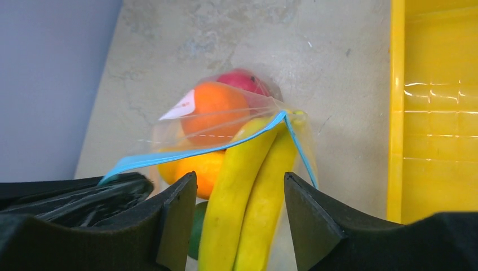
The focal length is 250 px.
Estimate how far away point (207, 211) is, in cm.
21.7
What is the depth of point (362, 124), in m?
0.301
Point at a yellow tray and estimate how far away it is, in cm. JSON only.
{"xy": [433, 48], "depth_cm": 27.8}
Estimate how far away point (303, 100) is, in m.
0.335
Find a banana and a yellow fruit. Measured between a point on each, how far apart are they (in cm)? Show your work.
Banana: pixel (246, 154), depth ~ 21.4 cm
Yellow fruit: pixel (204, 164), depth ~ 24.9 cm
Offset across the image ~ 4.3 cm
Depth offset = 24.9 - 21.4 = 3.5 cm
Straight-line distance = sqrt(offset across the image**2 + depth offset**2) = sqrt(4.3**2 + 3.5**2) = 5.5 cm
